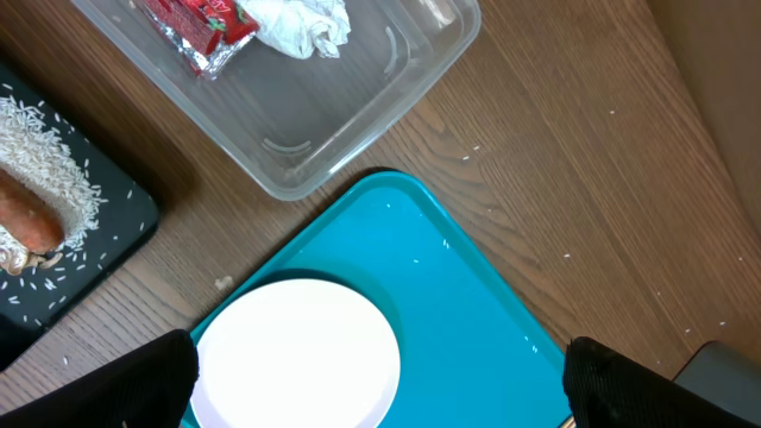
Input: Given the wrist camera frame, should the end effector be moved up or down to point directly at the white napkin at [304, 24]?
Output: up
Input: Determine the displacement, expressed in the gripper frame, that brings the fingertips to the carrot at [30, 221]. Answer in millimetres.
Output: left: 255 mm, down: 53 mm and forward: 175 mm
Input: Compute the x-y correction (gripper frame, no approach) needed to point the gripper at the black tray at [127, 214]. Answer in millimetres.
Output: left: 198 mm and down: 58 mm
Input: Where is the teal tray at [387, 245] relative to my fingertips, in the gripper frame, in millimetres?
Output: right: 4 mm, down: 113 mm and forward: 245 mm
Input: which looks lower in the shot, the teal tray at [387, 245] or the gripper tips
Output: the gripper tips
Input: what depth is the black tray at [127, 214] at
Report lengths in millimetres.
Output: 298 mm
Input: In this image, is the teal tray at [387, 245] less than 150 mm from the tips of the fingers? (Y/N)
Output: N
